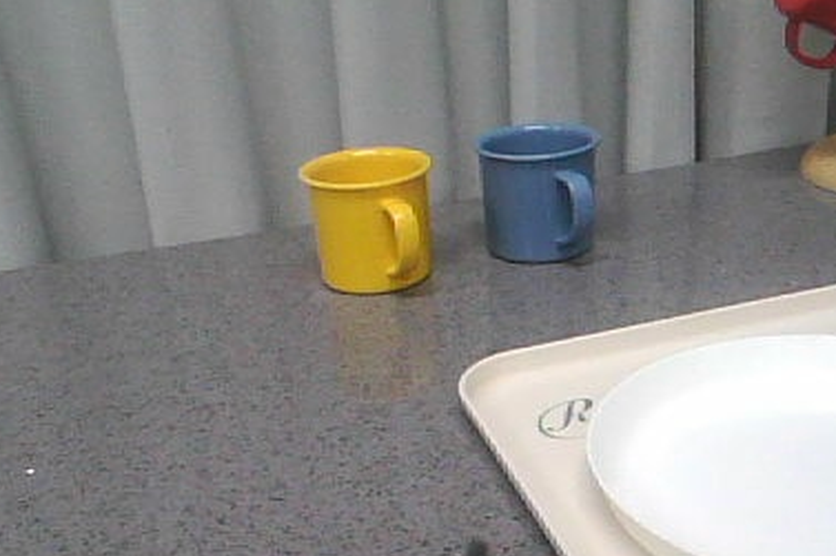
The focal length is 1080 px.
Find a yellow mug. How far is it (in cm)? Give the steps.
Position in the image: (369, 189)
Edges: (315, 220), (429, 220)
Span in pixels = 429 - 315 = 114 px
Real span: about 6.6 cm
Depth = focal length * real span / span in pixels = 1080 * 6.6 / 114 = 62.5 cm
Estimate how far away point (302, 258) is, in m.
0.703
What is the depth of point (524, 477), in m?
0.425
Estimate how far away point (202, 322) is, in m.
0.616
